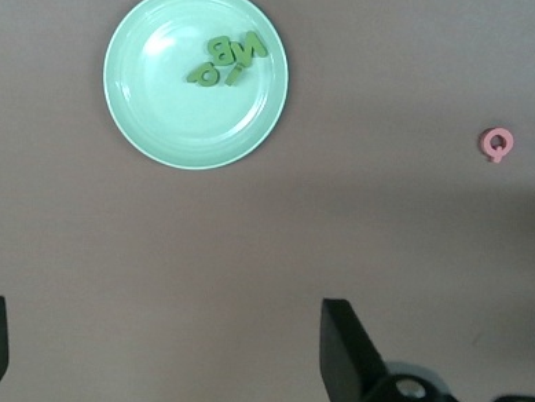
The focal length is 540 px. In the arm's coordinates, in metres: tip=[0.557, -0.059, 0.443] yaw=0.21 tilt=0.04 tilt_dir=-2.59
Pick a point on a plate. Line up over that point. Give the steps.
Plate: pixel (206, 121)
Where the gripper would land: (204, 142)
Error right in the picture ≈ 0.003 m
Error up in the picture ≈ 0.023 m
Picture right, in the arm's axes = (cos(yaw), sin(yaw)) = (cos(0.21), sin(0.21)) = (0.978, 0.208)
Picture up, in the arm's axes = (-sin(yaw), cos(yaw)) = (-0.208, 0.978)
Move = error right × picture right + error up × picture up = 0.003 × (0.978, 0.208) + 0.023 × (-0.208, 0.978) = (-0.002, 0.023) m
Target = tip + move = (0.557, -0.059) + (-0.002, 0.023) = (0.555, -0.036) m
Length of the move = √((-0.002)² + 0.023²) = 0.023 m
Lined up before the move (within 0.02 m)? 0.023 ≥ 0.02, so no
